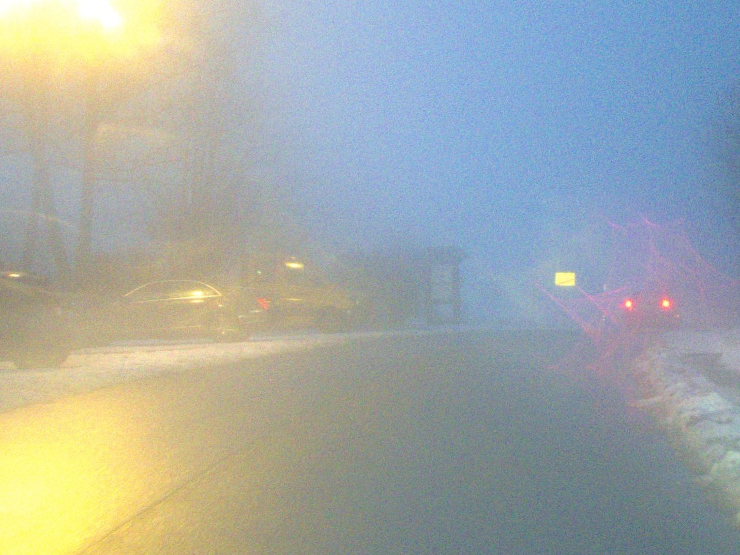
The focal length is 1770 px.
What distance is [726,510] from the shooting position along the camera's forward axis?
36.6 ft

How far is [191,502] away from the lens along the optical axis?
11177 mm

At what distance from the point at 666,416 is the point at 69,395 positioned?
22.7 feet

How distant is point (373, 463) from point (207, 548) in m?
4.32

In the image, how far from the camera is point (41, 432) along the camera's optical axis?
15934 millimetres

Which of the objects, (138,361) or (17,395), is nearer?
(17,395)

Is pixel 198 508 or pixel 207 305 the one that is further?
pixel 207 305

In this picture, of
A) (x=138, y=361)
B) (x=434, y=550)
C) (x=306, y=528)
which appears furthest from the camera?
(x=138, y=361)

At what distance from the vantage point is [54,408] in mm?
19028

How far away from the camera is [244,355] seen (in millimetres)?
29978

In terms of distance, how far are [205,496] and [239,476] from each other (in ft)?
3.61

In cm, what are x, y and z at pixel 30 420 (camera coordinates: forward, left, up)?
(1762, 336, -140)

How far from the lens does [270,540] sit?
9.82m

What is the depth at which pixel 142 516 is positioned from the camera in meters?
10.7

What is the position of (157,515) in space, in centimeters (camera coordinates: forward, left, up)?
(1056, 126, -140)

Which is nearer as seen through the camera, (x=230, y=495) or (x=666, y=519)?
(x=666, y=519)

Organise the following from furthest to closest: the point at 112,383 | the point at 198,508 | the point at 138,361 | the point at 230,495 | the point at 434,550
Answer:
the point at 138,361
the point at 112,383
the point at 230,495
the point at 198,508
the point at 434,550

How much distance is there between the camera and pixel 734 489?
39.0ft

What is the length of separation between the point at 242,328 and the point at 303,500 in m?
27.5

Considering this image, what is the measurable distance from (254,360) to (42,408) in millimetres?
10511

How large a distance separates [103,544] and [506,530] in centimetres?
225

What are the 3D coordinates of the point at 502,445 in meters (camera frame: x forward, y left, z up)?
(14.98, -1.13, -1.41)

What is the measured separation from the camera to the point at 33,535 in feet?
32.1
